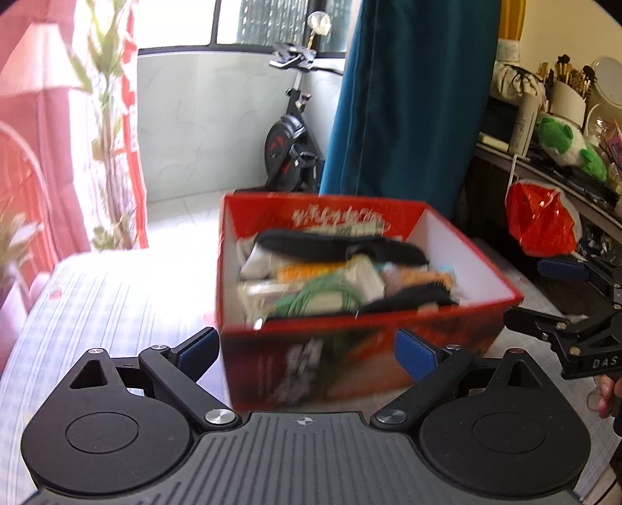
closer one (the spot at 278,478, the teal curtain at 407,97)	The spot at 278,478.
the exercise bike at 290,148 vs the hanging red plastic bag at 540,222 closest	The hanging red plastic bag.
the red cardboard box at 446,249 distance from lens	36.5cm.
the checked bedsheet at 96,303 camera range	32.7cm.
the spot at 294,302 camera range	27.0cm.
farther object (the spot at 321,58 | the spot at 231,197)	The spot at 321,58.
